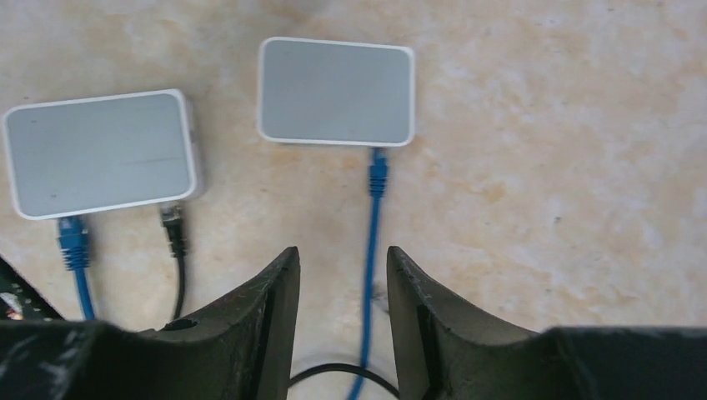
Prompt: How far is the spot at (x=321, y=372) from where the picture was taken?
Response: 25.2 centimeters

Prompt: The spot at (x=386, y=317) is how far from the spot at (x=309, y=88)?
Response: 16.8 centimeters

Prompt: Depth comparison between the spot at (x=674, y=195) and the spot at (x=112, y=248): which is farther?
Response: the spot at (x=674, y=195)

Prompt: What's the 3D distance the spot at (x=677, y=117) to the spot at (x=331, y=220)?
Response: 30.4 centimeters

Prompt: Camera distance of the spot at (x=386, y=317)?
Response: 26.1 centimeters

